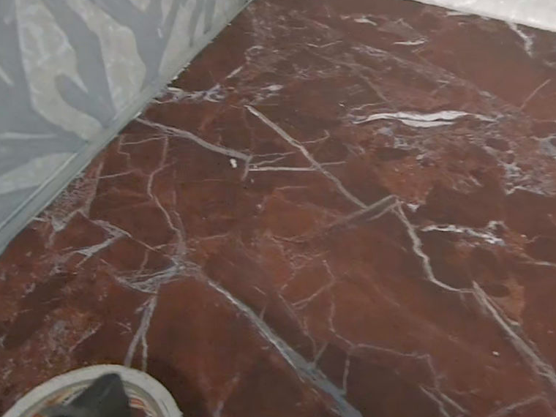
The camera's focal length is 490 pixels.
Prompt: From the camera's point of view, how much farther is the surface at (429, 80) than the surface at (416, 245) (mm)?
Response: Roughly 104mm

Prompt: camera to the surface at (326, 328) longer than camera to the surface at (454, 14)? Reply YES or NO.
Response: NO

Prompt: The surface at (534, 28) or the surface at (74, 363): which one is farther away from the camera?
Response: The surface at (534, 28)

